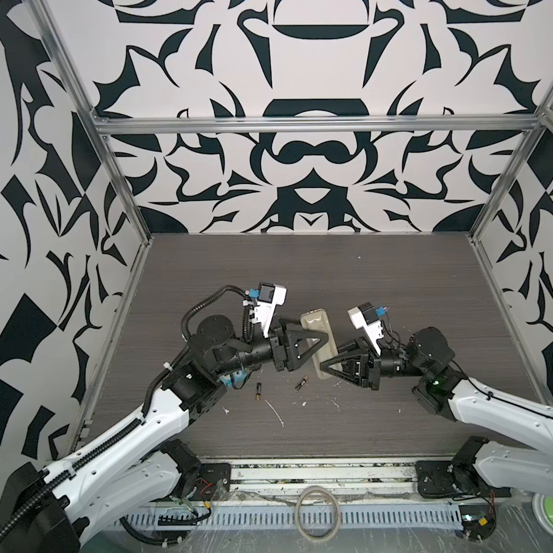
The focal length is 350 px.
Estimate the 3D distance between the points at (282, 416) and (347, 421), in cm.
15.8
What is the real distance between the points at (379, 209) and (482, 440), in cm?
76.2
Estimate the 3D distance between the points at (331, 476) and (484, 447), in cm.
32.2
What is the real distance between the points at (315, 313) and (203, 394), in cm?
23.3
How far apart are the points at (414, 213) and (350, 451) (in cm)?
79.2
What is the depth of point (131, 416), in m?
0.497
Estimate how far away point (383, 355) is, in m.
0.643
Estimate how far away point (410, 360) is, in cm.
62.3
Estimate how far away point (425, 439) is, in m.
0.817
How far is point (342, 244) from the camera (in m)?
1.235
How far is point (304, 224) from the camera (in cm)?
124.3
